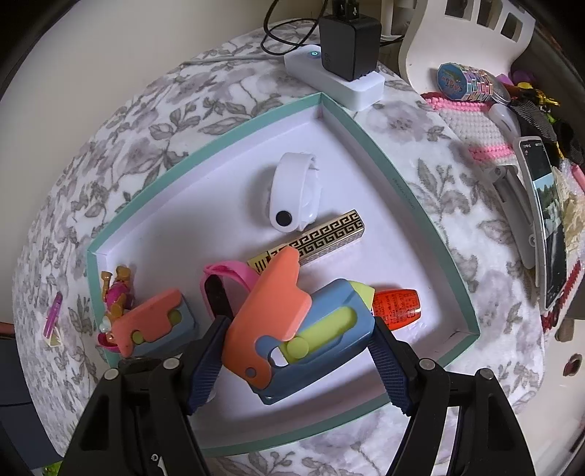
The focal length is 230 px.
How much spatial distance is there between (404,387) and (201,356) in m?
0.079

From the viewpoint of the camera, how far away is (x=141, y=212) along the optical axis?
187 mm

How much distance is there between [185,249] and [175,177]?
0.066 metres

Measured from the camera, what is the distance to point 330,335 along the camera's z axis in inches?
3.83

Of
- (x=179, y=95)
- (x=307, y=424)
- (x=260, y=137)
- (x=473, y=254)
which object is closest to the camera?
(x=307, y=424)

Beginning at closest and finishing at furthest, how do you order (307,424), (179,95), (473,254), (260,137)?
(307,424) < (473,254) < (260,137) < (179,95)

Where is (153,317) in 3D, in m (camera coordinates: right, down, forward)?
(-0.106, 0.058, 0.138)

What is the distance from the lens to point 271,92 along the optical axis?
0.721ft

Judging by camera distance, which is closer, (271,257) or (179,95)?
(271,257)

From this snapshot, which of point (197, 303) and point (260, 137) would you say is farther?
point (260, 137)

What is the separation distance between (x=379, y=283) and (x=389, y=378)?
0.273 ft

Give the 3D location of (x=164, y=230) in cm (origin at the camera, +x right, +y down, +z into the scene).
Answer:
(-12.1, -1.0, 18.9)

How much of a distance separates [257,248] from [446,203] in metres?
0.164

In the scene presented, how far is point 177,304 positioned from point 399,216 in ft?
0.593

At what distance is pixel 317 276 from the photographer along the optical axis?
0.159m

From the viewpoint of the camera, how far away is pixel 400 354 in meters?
0.076

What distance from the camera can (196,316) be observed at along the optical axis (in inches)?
6.45

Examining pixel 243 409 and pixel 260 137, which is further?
pixel 260 137

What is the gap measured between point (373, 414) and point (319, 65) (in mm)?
326

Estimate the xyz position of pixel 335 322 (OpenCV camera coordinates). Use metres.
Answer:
(0.020, 0.040, 0.100)

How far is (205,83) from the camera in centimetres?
24.9

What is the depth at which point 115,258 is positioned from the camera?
19.3 cm

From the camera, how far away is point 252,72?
9.37 inches
